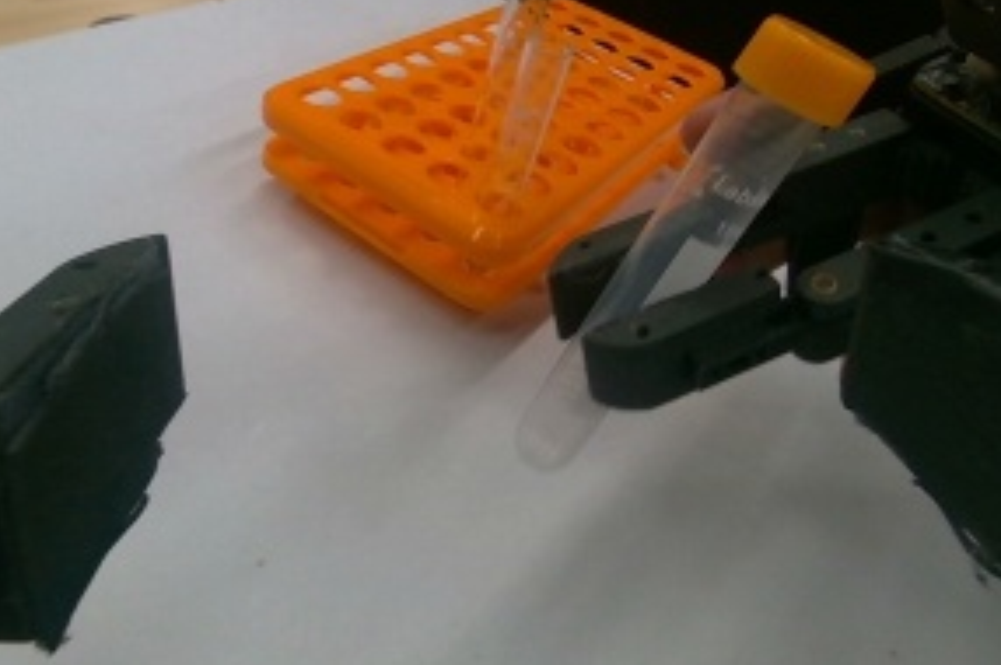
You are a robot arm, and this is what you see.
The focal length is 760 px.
How wide must the gripper open to fit around the orange cap seen at <792, 64>? I need it in centimeters.
Answer:
1.2 cm
What length does the orange cap seen at <792, 64> have? I need it in centimeters.
Answer:
1.9 cm
Who's farther from the camera here, the orange rack seen at <379, 145> or the orange cap seen at <792, 64>?
Answer:
The orange rack
Q: distance between the orange cap seen at <792, 64> and the orange rack seen at <379, 145>? I need it in centimeters.
Answer:
18.6 cm
